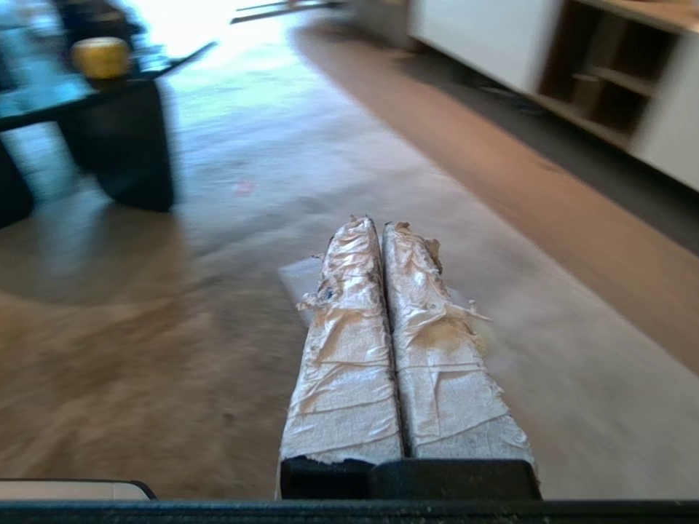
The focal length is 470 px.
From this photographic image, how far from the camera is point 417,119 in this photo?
61.70 inches

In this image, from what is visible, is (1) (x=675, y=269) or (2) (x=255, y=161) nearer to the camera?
(1) (x=675, y=269)

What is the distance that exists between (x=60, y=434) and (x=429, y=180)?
3.403 feet

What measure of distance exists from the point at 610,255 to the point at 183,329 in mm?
982

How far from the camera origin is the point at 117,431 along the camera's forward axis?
30.91 inches

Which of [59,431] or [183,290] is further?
[183,290]

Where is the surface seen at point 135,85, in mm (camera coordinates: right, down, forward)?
(-354, -290, 758)

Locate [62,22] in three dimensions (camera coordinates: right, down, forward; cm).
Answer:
(-55.8, -46.6, 88.9)

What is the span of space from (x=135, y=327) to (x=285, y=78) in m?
1.205

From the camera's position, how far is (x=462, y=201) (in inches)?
49.22

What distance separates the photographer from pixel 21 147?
4.611 feet

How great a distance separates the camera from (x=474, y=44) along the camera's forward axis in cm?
157.3

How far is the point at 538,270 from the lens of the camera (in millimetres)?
1076

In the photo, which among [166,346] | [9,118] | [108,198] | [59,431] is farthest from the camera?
[108,198]

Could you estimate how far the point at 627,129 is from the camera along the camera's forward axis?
4.100 ft

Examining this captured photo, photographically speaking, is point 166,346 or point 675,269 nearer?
point 166,346

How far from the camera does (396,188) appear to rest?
4.223ft

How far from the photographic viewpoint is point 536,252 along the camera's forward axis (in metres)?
1.117

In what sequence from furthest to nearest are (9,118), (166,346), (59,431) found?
(166,346), (59,431), (9,118)

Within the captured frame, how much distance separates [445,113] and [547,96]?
33.0cm

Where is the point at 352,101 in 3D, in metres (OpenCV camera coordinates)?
(0.005, -0.566, 1.655)

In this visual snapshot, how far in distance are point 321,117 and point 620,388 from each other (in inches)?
45.83

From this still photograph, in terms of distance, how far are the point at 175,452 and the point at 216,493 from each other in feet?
0.342
